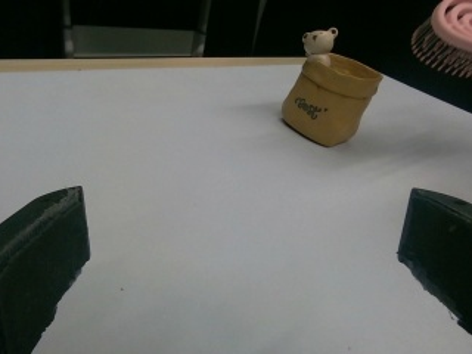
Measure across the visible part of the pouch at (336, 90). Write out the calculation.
Real size ≈ 7.6 cm
Endpoints: (299, 72), (366, 106)
Apparent size = √((366 − 299)² + (106 − 72)²) = 75 px
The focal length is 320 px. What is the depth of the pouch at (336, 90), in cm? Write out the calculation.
Distance from the camera = focal length × real size / apparent size = 320 × 7.6 / 75 = 32.4 cm
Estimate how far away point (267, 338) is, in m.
0.156
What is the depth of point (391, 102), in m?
0.548
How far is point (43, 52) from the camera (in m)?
1.266
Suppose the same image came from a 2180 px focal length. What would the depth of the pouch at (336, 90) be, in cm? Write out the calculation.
Distance from the camera = focal length × real size / apparent size = 2180 × 7.6 / 75 = 220.9 cm
